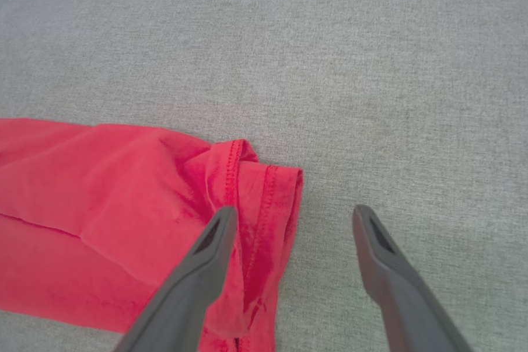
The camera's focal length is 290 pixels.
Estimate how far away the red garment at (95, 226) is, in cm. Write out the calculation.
True size ≈ 12.4 cm
Edges: (80, 324), (112, 124)
Apparent size = √((112 − 80)² + (324 − 124)²) = 203 px
Depth = focal length × true size ÷ apparent size = 290 × 12.4 ÷ 203 = 17.7 cm
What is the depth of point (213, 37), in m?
0.23
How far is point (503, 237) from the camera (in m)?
0.15
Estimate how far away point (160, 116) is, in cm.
21.0
